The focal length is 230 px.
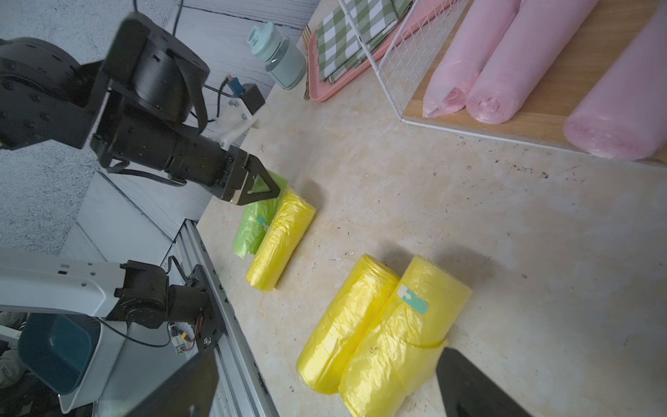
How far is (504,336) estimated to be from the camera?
0.186m

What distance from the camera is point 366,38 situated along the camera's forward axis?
1.286 feet

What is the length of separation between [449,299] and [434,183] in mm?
126

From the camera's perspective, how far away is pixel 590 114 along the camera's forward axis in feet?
0.507

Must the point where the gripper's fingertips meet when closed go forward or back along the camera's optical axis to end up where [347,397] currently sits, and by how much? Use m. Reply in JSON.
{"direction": "forward", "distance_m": 0.108}

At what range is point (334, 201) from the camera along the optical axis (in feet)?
1.130

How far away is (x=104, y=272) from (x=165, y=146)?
0.231 m

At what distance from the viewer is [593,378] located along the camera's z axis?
0.153 m

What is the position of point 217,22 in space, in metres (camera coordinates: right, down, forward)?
(-0.250, -0.417, 0.525)

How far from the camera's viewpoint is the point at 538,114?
20.5 centimetres

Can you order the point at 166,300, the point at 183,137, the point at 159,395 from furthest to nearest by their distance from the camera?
1. the point at 166,300
2. the point at 183,137
3. the point at 159,395

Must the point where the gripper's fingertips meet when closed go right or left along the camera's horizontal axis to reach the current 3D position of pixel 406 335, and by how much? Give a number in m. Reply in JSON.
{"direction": "right", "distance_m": 0.061}

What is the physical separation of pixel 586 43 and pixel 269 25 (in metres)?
0.471

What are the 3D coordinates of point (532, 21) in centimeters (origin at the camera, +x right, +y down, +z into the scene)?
(16.8, -15.4, 19.3)

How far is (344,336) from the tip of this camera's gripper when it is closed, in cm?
13.8

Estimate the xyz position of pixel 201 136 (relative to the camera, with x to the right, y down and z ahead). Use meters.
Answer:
(-0.145, -0.090, 0.264)

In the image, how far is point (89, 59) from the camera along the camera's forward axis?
44.4 cm

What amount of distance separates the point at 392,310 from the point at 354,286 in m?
0.044

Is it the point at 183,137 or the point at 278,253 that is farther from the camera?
the point at 278,253

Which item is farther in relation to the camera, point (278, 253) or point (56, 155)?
point (56, 155)

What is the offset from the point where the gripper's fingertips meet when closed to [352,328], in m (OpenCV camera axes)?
(0.021, 0.044, 0.126)

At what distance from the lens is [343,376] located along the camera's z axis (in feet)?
0.703

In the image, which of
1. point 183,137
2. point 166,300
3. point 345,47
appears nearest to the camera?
point 183,137

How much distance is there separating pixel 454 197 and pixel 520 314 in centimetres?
11.0

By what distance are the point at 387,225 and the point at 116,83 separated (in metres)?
0.288

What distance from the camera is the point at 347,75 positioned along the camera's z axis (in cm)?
39.3

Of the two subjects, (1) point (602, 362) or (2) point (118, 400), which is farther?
(2) point (118, 400)
